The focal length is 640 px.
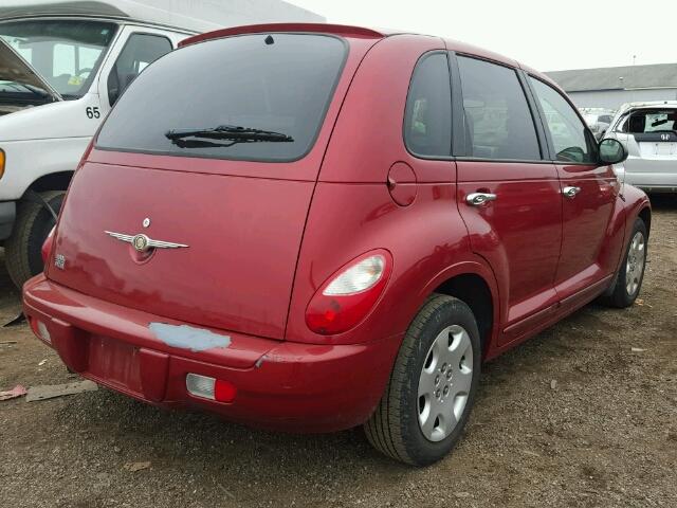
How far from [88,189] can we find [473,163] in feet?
5.24

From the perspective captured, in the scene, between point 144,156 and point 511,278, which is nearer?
point 144,156

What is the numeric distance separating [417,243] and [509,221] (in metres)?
0.81

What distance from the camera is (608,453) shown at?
2750 mm

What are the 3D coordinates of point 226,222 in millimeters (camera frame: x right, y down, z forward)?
(-382, -107, 2184)

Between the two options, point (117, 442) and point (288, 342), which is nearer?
point (288, 342)

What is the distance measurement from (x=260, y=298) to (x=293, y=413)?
39 centimetres

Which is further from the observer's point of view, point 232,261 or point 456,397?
point 456,397

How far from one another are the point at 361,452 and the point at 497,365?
1.33 meters

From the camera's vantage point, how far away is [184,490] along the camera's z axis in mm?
2418

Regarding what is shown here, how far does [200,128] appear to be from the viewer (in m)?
2.47

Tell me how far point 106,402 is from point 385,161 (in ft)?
6.08

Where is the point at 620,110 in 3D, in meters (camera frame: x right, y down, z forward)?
(4.48, -2.28, 10.12)

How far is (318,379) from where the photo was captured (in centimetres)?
203

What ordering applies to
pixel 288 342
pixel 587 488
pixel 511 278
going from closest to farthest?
1. pixel 288 342
2. pixel 587 488
3. pixel 511 278

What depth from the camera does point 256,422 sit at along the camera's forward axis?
85.7 inches

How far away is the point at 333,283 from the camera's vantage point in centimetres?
207

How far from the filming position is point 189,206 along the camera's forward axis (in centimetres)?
226

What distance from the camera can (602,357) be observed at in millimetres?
3869

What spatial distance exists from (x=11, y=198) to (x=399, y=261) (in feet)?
10.5

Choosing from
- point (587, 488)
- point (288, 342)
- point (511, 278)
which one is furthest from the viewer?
point (511, 278)

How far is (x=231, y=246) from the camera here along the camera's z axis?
2156mm

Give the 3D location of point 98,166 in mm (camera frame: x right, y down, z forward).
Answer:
(-981, -357, 2609)
